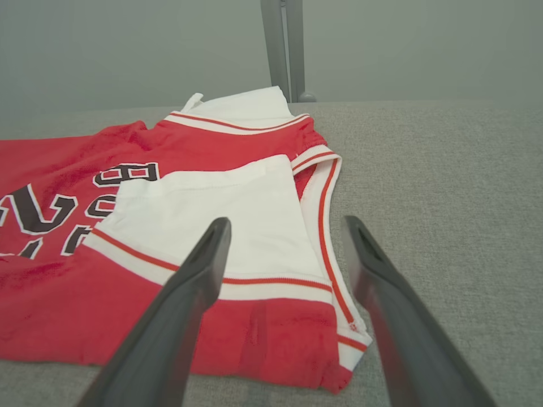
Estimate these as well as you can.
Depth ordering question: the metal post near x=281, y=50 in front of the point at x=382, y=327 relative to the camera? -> no
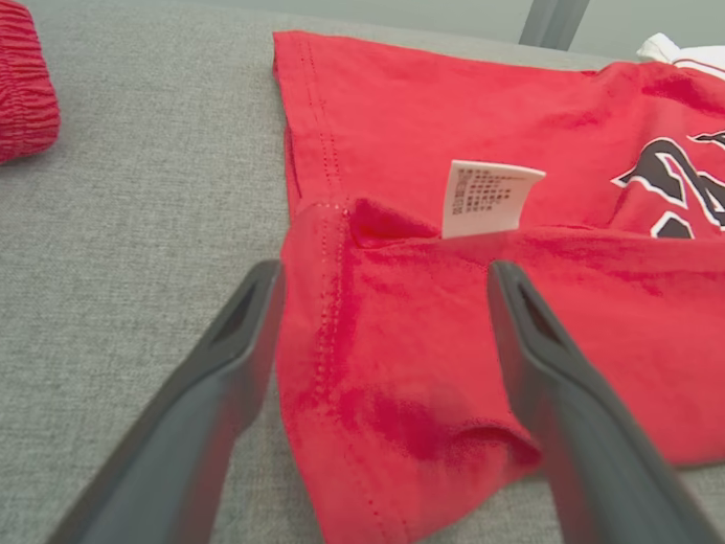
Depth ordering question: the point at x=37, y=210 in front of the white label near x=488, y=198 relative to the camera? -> no
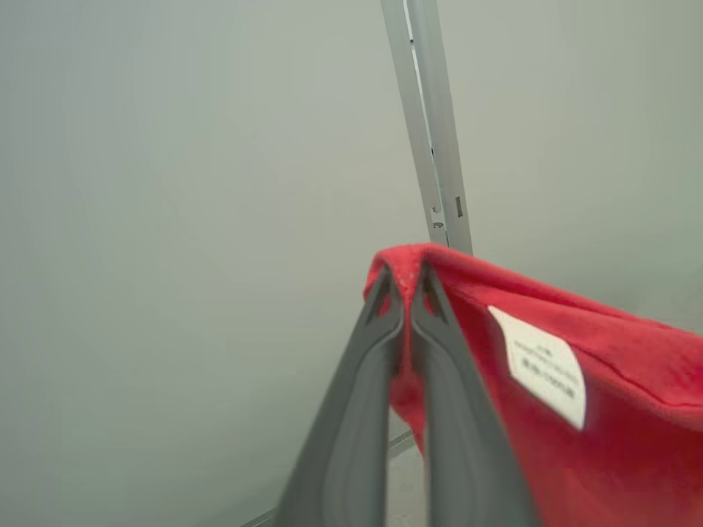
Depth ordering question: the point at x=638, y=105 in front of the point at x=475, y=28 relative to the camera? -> no
